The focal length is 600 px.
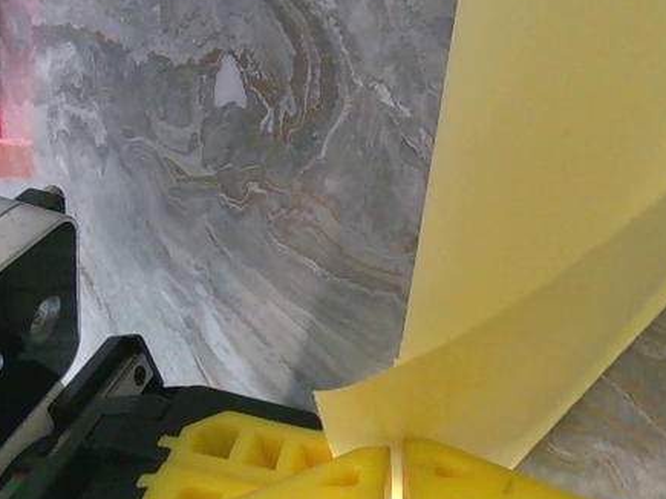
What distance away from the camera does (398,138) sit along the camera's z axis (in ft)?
0.47

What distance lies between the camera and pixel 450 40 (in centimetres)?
12.8

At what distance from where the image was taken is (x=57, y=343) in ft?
0.46

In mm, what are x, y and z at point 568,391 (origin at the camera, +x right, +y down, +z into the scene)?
(46, 28, 113)

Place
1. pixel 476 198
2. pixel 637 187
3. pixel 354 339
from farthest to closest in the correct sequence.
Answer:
pixel 354 339 → pixel 476 198 → pixel 637 187

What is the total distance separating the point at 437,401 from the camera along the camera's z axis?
0.379ft

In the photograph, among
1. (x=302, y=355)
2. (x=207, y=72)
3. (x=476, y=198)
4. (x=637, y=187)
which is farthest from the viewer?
(x=207, y=72)

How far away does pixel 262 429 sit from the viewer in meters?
0.15

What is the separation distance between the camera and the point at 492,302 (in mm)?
124

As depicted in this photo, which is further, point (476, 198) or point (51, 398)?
point (51, 398)

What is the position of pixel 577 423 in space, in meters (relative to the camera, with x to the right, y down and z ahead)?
(0.048, 0.034, 0.113)

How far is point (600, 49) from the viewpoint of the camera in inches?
3.96

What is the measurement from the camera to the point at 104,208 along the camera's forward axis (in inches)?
12.45

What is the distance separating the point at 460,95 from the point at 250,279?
0.350 feet

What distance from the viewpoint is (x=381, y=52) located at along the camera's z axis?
145 mm

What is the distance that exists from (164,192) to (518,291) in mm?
175

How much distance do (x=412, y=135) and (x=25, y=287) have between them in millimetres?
87

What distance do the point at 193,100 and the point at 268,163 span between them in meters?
0.06

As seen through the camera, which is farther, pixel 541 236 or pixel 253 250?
pixel 253 250

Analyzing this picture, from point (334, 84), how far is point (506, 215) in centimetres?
6.5

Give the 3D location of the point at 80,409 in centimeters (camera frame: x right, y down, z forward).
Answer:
(-6.9, 4.4, 17.0)

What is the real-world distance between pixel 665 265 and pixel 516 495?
0.165 feet

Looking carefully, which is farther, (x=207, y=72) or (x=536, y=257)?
(x=207, y=72)
